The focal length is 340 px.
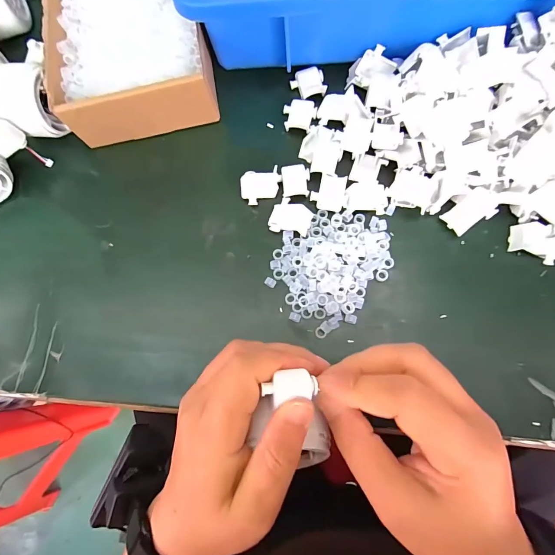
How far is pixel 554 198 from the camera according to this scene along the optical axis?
0.254 metres

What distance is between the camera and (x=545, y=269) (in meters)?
0.261

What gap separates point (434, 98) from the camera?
265 mm

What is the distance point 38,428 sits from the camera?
2.369ft

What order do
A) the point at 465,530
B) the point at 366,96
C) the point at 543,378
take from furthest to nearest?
the point at 366,96 > the point at 543,378 > the point at 465,530

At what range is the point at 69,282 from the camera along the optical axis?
0.936 feet

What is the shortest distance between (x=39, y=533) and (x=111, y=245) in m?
1.169

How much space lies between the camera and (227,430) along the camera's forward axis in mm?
167

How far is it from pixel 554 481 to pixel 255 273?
0.393 meters

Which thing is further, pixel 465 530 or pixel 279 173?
pixel 279 173

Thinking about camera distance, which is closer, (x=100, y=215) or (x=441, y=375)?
(x=441, y=375)

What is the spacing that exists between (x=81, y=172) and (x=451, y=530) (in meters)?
0.384

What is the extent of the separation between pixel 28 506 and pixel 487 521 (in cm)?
105.8

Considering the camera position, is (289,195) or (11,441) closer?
(289,195)

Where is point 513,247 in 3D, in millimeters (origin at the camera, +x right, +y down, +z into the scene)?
(179, -23, 264)

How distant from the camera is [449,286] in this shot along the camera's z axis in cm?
26.6

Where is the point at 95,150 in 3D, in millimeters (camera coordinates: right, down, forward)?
(-176, -123, 320)

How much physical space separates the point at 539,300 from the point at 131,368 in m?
0.315

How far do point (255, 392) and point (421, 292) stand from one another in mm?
160

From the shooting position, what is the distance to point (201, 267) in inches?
11.20

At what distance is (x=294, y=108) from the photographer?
0.987ft

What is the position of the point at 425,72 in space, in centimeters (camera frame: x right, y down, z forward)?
(11.2, -15.7, 26.3)

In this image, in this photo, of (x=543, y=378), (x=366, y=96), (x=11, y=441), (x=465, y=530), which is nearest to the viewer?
(x=465, y=530)
